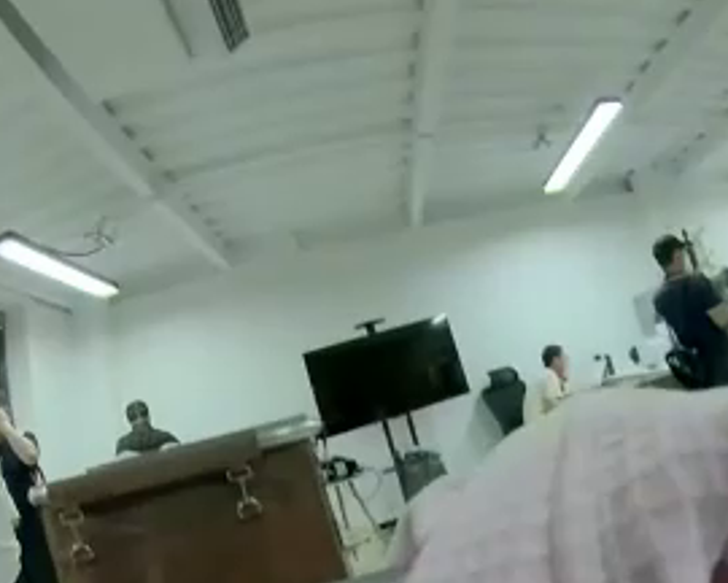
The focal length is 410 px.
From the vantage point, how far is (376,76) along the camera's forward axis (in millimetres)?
2395

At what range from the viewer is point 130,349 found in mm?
3892

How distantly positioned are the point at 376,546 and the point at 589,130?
3386 millimetres

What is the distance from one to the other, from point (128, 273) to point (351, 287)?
6.987ft

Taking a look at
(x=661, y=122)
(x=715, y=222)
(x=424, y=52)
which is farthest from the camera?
(x=715, y=222)

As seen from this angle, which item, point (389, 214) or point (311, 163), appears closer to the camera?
point (311, 163)

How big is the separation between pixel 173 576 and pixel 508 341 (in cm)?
356.3

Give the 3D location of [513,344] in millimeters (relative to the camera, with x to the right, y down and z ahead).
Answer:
(1382, 480, 3622)

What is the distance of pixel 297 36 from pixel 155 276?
9.254 ft

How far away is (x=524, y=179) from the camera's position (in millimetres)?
3887

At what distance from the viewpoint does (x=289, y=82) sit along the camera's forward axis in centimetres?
233.3

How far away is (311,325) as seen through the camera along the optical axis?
12.540 ft

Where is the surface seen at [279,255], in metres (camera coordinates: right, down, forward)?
(-0.804, -0.346, 4.041)

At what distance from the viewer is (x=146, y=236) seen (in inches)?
134.92

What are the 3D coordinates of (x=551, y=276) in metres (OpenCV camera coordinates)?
(1.839, -0.187, 3.796)

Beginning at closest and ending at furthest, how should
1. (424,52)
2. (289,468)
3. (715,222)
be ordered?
(289,468)
(424,52)
(715,222)

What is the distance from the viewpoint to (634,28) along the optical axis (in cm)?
205.8

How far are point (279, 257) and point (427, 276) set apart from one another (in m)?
1.410

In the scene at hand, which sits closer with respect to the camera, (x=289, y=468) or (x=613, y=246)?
(x=289, y=468)

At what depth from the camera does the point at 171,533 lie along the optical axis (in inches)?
18.60

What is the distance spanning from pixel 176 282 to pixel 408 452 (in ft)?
8.829

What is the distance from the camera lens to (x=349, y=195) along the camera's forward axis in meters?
3.665

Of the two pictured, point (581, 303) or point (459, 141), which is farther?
point (581, 303)
